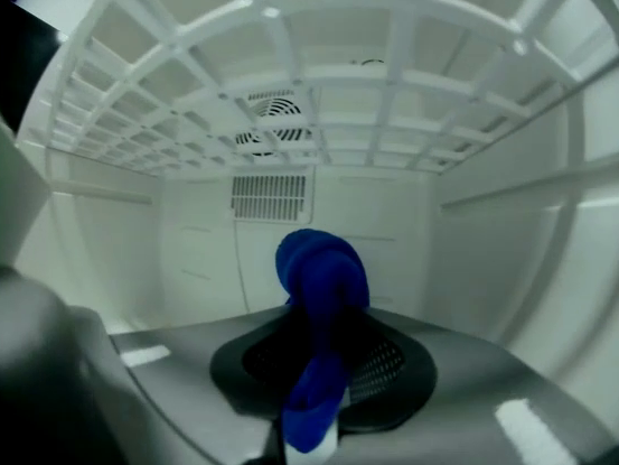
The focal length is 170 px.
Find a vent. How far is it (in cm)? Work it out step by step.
Pixel: (264, 198)
Endpoints: (271, 175), (271, 221)
Size in the image = 221 - 175 = 46 px
True size ~ 5.2 cm
Depth = focal length * true size / size in the image = 170 * 5.2 / 46 = 19.2 cm
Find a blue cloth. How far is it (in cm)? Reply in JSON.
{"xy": [321, 272], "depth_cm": 9.5}
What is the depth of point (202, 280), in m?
0.182
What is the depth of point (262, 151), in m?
0.120
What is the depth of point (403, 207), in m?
0.161
